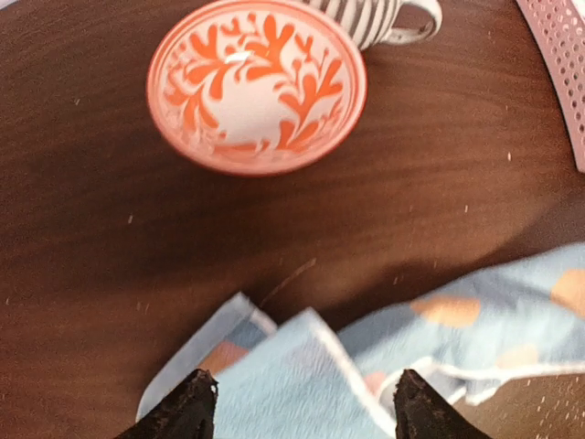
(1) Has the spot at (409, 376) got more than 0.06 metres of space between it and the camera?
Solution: yes
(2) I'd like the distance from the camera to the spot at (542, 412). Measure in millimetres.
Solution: Around 210 millimetres.
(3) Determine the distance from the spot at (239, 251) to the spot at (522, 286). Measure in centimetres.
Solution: ~20.5 centimetres
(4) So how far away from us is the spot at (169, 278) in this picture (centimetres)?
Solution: 18.0 centimetres, roughly.
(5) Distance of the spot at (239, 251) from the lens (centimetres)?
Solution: It's roughly 18.8 centimetres from the lens.
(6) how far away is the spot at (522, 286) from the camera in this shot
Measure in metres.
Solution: Maybe 0.186 metres.
